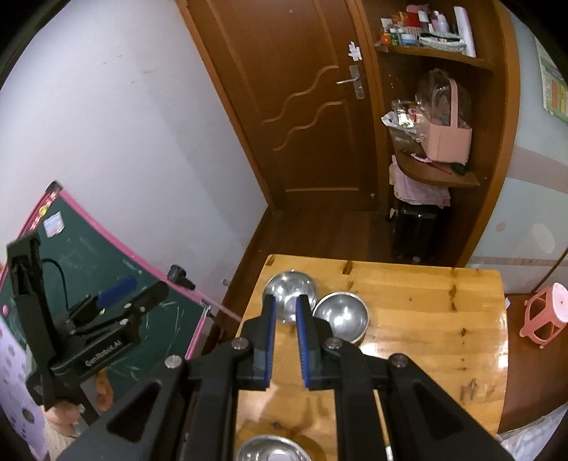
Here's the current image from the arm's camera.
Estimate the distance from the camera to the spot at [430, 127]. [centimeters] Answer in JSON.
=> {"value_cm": 53.2}
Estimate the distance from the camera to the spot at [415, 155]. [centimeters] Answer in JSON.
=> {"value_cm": 65.0}
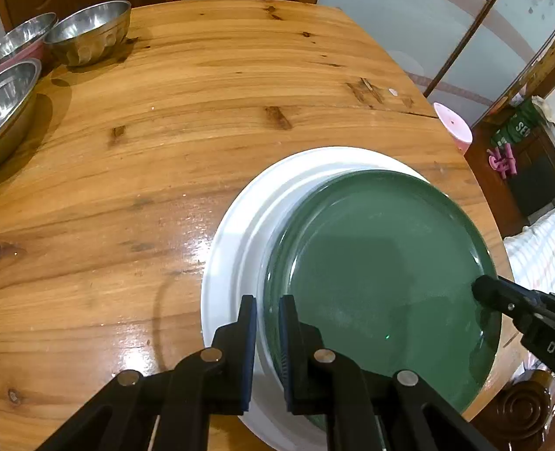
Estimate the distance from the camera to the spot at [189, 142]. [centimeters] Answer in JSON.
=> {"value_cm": 19.4}
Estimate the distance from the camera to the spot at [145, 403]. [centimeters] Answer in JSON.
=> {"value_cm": 5.8}
